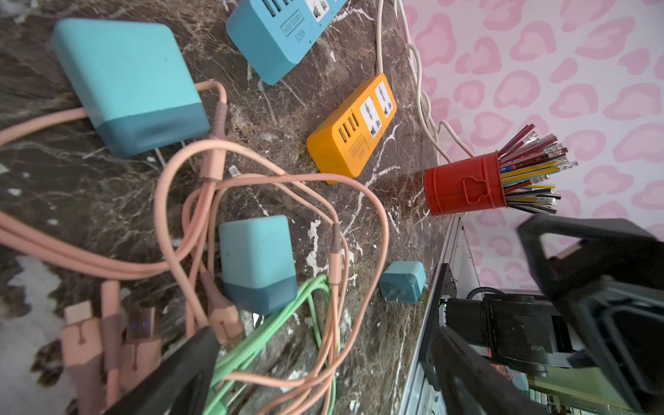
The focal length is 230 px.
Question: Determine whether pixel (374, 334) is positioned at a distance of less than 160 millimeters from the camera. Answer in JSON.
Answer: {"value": false}

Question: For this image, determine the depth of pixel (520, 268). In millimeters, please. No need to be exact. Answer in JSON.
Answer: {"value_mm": 607}

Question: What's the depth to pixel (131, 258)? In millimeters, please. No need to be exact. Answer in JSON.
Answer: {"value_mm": 111}

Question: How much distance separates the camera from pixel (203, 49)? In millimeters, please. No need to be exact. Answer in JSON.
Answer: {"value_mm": 151}

